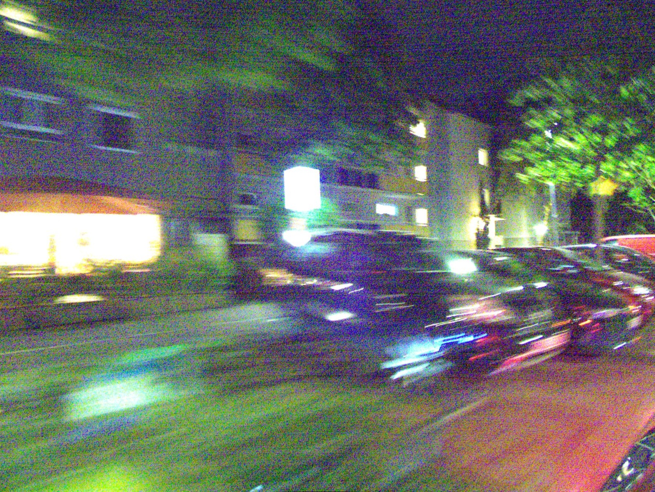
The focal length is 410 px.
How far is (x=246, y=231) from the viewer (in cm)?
1719

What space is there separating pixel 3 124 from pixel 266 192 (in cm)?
1032

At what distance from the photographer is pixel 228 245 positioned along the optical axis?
15625mm

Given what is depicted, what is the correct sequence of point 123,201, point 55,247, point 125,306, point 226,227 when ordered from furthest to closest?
point 55,247
point 226,227
point 123,201
point 125,306

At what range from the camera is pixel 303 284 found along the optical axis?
5.86 m

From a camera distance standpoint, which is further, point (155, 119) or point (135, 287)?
point (135, 287)

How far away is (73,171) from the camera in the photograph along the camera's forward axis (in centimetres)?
1222

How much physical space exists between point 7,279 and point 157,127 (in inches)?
249

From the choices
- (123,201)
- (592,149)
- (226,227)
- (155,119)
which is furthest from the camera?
(226,227)

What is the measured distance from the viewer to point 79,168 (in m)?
12.4

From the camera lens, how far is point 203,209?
15.1m

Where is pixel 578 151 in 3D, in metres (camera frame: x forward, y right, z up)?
(10.60, 6.52, 2.36)

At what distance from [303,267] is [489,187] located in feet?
86.0

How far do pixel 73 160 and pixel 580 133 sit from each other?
14.2m

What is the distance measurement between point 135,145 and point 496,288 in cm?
1306

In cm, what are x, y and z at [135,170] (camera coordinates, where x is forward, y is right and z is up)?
(1344, -640, 240)

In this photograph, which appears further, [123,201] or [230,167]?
[230,167]

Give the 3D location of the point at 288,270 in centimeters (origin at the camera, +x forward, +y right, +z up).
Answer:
(613, -58, -35)

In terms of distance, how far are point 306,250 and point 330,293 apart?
3.64 feet

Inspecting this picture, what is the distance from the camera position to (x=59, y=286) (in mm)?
7718

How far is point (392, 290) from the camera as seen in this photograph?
14.7ft

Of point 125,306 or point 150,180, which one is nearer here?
point 125,306

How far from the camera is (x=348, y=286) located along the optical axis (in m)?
5.04
